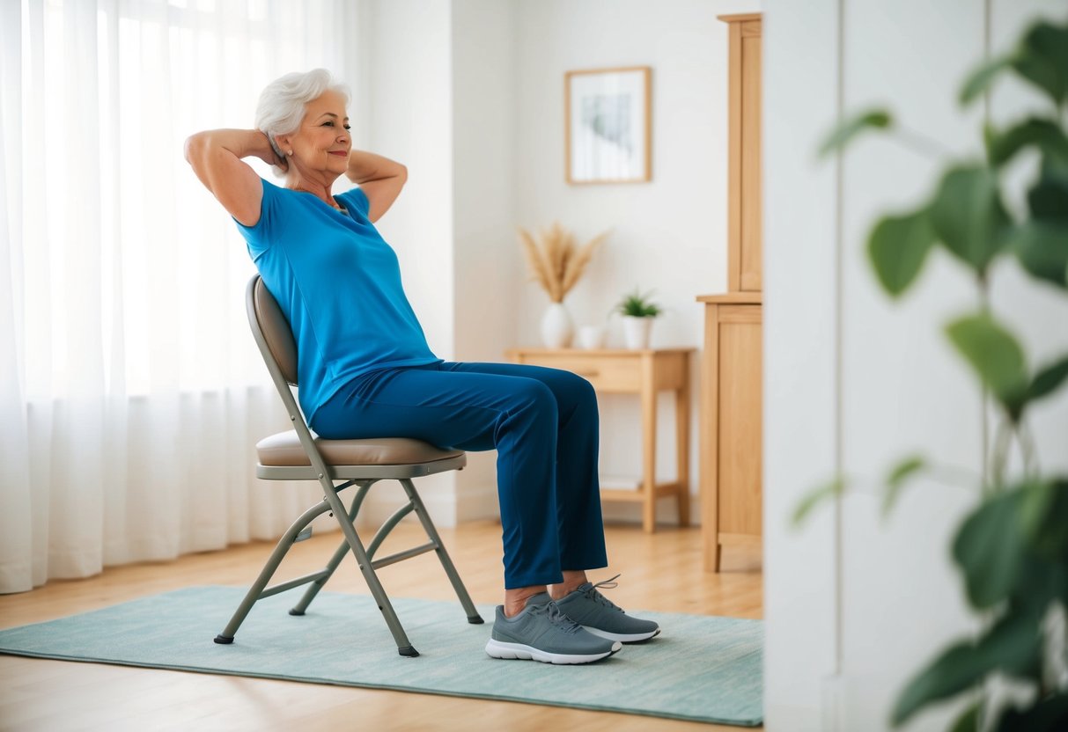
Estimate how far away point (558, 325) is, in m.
4.80
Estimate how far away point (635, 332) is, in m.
4.67
